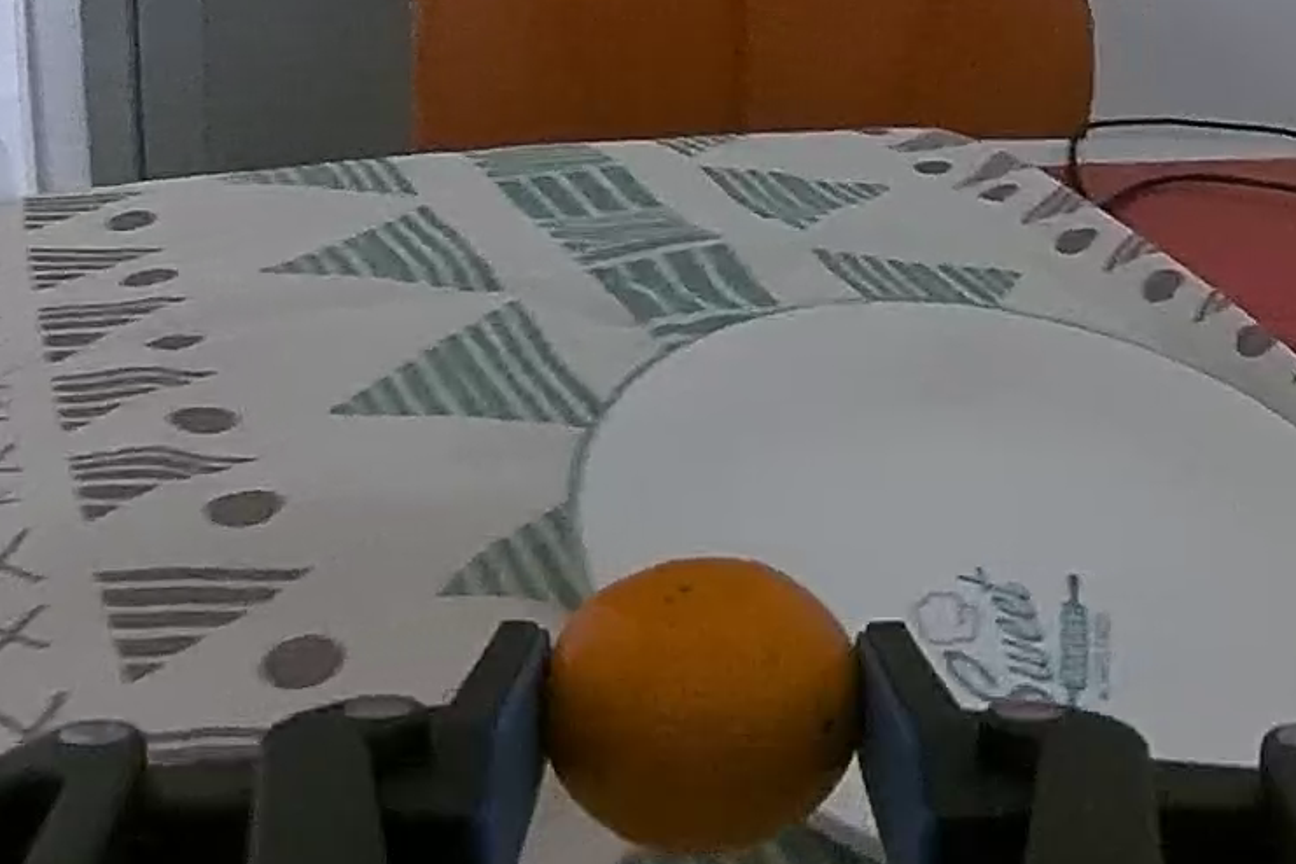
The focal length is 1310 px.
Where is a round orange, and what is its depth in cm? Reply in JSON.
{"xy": [698, 688], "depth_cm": 13.0}
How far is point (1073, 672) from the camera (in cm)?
29.3
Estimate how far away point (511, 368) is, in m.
0.38
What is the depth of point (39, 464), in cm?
30.7
